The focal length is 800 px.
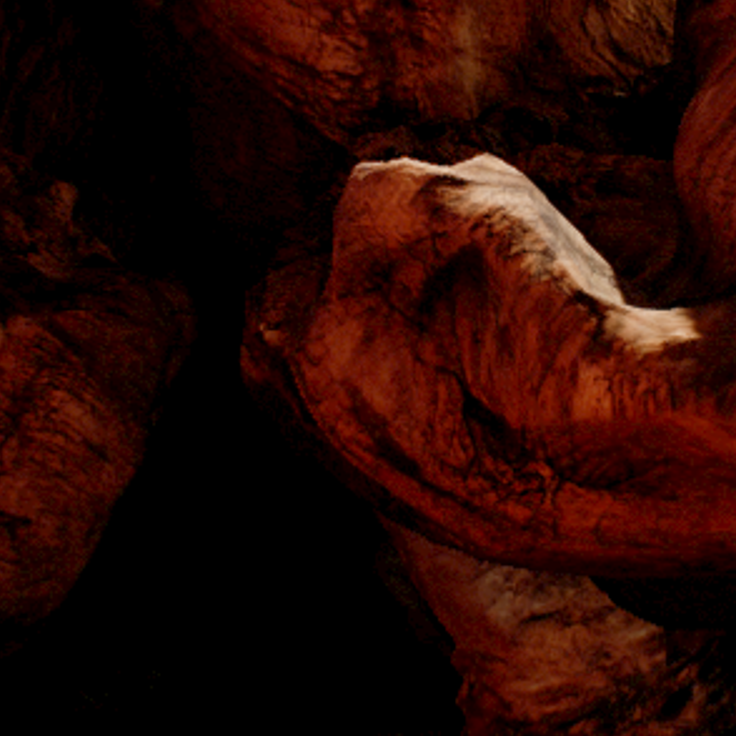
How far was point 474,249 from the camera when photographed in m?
5.53

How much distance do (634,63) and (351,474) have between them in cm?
887

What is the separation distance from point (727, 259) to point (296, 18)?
9.88 metres

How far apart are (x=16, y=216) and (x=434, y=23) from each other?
28.7ft

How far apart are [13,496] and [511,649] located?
810 cm

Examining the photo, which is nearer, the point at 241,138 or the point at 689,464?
the point at 689,464

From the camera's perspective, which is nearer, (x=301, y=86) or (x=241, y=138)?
(x=301, y=86)

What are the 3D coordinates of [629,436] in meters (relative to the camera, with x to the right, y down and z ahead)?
(1.69, 0.43, 5.02)

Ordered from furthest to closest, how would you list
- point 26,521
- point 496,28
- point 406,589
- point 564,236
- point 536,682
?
point 406,589, point 26,521, point 496,28, point 536,682, point 564,236

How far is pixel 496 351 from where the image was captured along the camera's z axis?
219 inches

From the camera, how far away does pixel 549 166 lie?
33.6 feet

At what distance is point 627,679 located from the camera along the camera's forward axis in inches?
467

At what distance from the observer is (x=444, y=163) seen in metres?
9.54

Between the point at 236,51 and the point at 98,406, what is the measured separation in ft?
21.2

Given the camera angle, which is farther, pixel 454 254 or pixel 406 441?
pixel 406 441

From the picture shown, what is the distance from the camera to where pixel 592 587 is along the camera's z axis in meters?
12.5

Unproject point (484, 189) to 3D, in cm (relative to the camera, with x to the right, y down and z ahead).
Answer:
(86, -130, 561)

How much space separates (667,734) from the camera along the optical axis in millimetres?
11763

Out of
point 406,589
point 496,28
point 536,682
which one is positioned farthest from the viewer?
point 406,589

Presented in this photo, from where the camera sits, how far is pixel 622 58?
13.2m

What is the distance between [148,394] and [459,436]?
10675 millimetres

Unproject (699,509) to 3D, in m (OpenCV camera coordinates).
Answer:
(2.38, 1.00, 5.56)

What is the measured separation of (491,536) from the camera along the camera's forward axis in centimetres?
734
